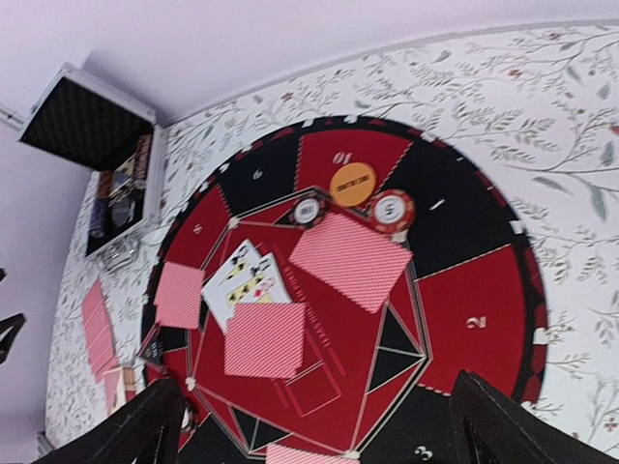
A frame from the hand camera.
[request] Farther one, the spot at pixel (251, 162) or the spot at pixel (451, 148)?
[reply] the spot at pixel (251, 162)
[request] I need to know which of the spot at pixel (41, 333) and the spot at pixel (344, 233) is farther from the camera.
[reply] the spot at pixel (41, 333)
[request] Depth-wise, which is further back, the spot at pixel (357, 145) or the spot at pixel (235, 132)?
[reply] the spot at pixel (235, 132)
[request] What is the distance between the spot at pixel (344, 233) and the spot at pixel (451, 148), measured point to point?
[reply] approx. 13.5 cm
